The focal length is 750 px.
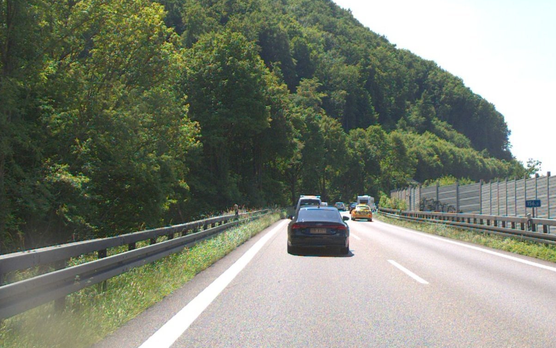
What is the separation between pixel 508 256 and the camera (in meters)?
23.2

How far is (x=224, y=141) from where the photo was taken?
72616 mm

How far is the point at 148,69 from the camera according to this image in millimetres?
27832

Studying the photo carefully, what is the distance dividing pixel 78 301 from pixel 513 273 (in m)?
10.5

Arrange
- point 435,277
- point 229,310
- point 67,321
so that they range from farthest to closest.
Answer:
point 435,277 → point 229,310 → point 67,321

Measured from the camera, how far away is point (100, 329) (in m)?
8.37

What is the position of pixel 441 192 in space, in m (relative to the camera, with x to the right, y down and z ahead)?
(13.30, 1.45, 60.17)

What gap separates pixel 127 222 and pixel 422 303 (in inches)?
703

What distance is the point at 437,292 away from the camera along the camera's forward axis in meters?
13.1

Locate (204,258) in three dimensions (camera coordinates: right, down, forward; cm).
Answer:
(-166, 183, 1691)

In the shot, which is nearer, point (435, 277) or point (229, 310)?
point (229, 310)

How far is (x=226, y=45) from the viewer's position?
2840 inches

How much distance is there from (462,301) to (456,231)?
81.4 feet

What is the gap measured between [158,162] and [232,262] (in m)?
9.79

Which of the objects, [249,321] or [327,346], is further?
[249,321]

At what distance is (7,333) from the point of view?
268 inches

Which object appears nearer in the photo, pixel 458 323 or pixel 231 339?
pixel 231 339

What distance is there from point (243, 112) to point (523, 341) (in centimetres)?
6183

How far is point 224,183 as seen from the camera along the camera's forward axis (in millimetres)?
72628

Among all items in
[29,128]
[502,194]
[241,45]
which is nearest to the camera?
[29,128]

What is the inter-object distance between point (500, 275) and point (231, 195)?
54.0 metres

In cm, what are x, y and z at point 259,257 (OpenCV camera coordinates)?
(-53, 223, 2085)

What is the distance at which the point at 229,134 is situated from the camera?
72789mm
